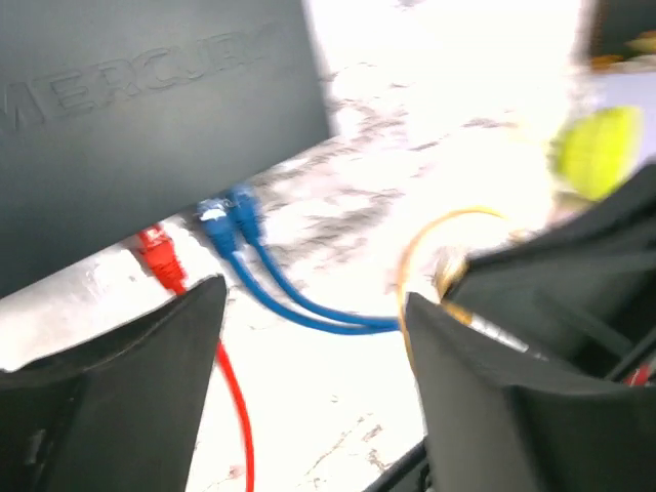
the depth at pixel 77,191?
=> About 14.1 centimetres.
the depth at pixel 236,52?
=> About 17.2 centimetres.
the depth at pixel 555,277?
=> About 16.9 centimetres.
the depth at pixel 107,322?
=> About 18.3 centimetres.
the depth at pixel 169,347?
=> About 10.8 centimetres.
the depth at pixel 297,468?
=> About 30.2 centimetres.
